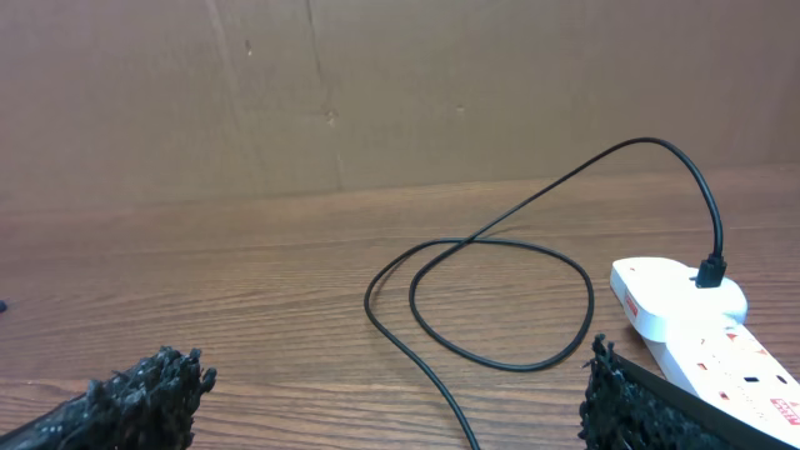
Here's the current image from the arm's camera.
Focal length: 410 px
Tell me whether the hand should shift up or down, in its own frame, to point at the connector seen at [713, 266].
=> Down.
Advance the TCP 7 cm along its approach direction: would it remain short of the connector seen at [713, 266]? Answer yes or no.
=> Yes.
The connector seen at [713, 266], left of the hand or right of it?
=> Right.
